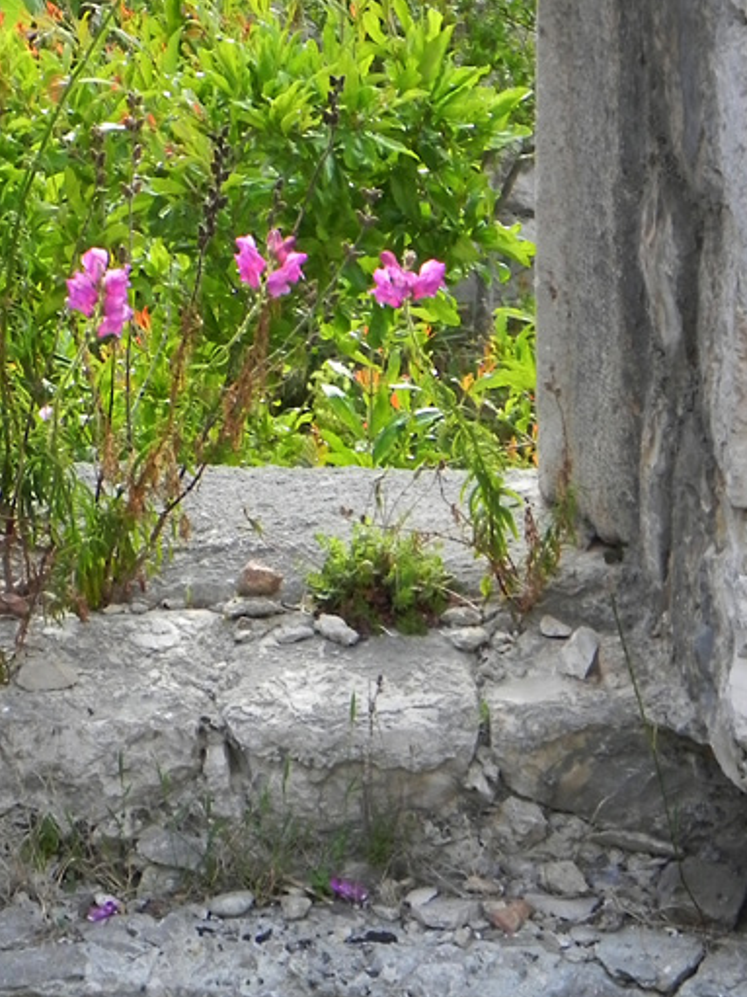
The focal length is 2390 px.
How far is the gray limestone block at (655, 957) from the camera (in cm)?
280.9
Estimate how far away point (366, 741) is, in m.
2.957
